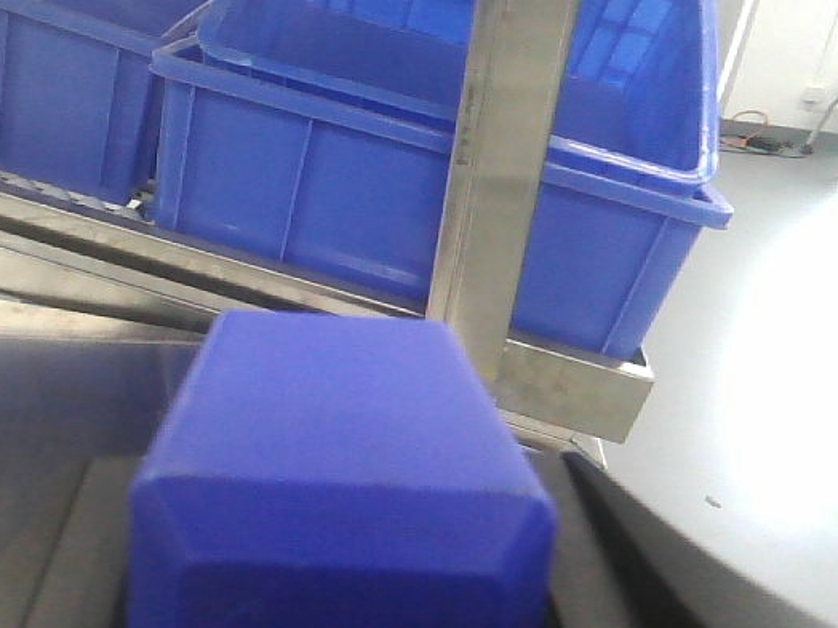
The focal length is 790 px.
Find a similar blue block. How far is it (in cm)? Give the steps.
Position in the image: (343, 512)
Opposite edges: (131, 508), (552, 508)
Apparent size = 552 - 131 = 421 px
Physical size ≈ 3.9 cm
Distance = focal length × physical size / apparent size = 790 × 3.9 / 421 = 7.3 cm
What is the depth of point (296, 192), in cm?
66.7
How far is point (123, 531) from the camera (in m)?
0.09
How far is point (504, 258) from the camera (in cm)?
57.6
